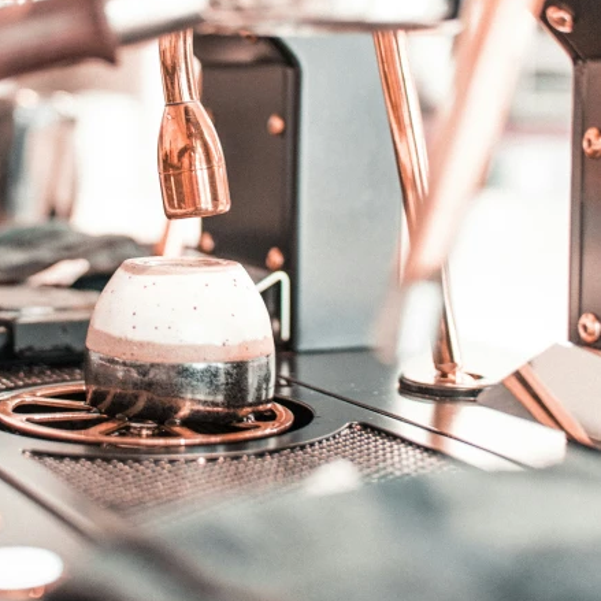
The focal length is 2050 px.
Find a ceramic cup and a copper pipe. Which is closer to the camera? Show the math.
Ceramic cup: at (180, 342), depth: about 83.6 cm
Copper pipe: at (414, 171), depth: about 92.7 cm
Compare the depths: 83.6 < 92.7
Closer: ceramic cup
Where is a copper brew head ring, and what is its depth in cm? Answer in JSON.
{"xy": [115, 427], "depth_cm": 85.6}
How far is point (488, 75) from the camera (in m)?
0.547
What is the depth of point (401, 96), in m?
0.932
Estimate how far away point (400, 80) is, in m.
0.928
